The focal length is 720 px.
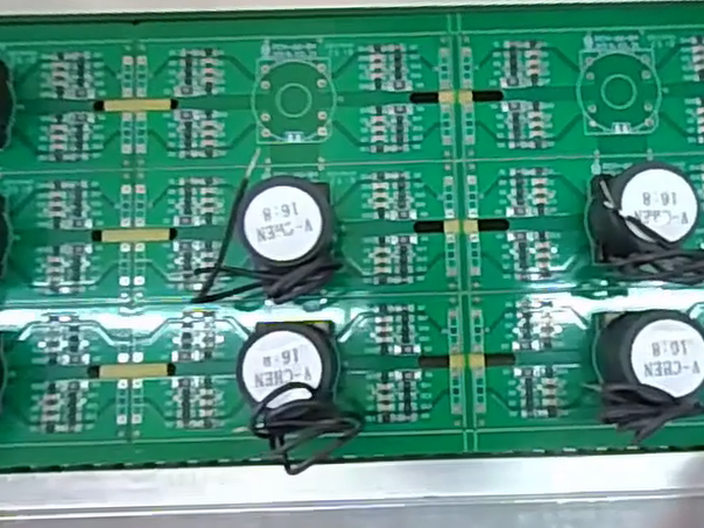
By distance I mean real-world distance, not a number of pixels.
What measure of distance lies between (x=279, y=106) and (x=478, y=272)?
7.9 centimetres

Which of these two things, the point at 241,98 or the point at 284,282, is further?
the point at 241,98

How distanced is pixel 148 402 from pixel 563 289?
127 mm

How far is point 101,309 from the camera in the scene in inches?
8.75

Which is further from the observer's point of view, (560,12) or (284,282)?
(560,12)

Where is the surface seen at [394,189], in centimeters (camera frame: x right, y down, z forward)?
(1.3, -2.3, 21.9)

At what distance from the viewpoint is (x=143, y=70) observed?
9.02 inches

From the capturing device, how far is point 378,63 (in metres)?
0.223

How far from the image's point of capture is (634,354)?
0.602 ft

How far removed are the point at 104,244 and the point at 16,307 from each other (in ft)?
0.102

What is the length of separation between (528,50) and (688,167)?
0.061 metres

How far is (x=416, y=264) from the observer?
216mm

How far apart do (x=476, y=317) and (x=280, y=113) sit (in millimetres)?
86

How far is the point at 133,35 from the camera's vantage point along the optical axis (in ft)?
0.755

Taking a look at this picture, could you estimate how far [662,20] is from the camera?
0.709ft

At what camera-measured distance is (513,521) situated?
0.195 m

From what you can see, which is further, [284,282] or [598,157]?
[598,157]

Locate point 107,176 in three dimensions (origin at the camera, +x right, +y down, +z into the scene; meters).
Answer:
(-0.073, -0.027, 0.227)

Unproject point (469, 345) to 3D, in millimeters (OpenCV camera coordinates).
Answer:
(35, 24, 212)

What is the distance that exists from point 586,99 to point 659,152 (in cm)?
2.7

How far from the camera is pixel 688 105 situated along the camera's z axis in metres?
0.213
